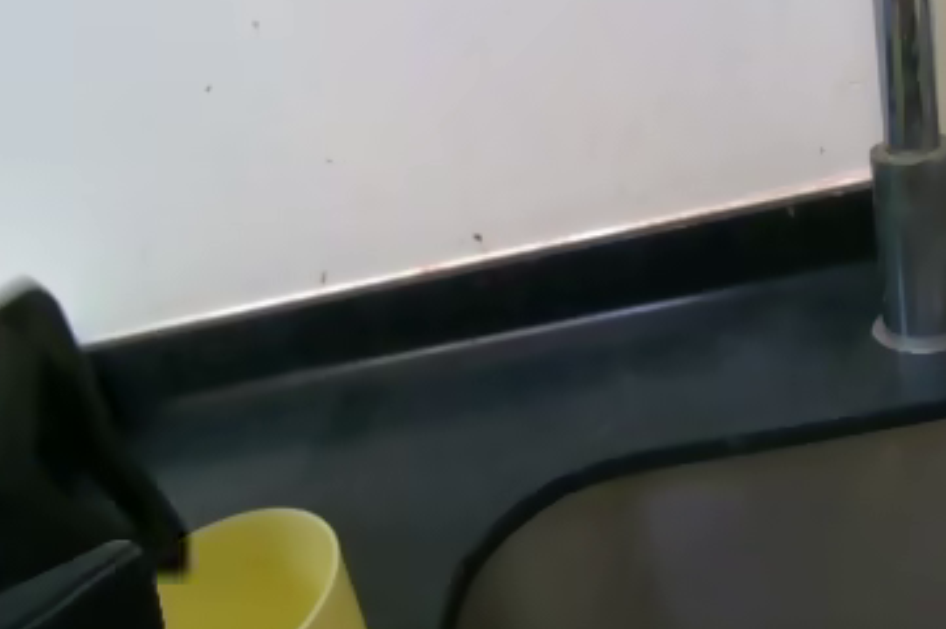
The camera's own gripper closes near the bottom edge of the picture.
I need to line up with the faucet seen at (939, 221). How far sideways? Use a full sentence.
Lining my fingers up with the faucet seen at (939, 221) takes a sideways move of 15.5 centimetres to the right.

Along the direction of approach, how far does the faucet seen at (939, 221) lie ahead of the tips? Use a full sentence.
The faucet seen at (939, 221) lies ahead of the gripper tips, along the gripper axis, by 28.4 centimetres.

